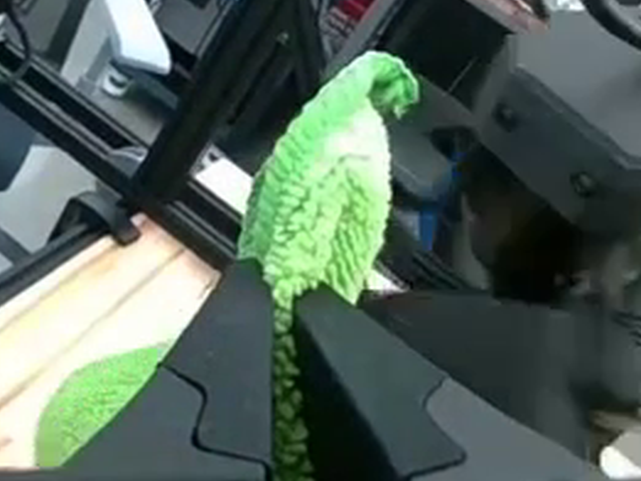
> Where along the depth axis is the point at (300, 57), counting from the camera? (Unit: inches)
23.2 inches
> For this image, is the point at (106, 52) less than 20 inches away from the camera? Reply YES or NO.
NO
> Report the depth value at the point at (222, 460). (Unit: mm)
60 millimeters
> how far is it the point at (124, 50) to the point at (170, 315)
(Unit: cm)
65.0 centimeters
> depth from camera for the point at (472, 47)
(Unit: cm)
317.2 centimeters
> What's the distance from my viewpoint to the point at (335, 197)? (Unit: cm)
11.0 centimeters
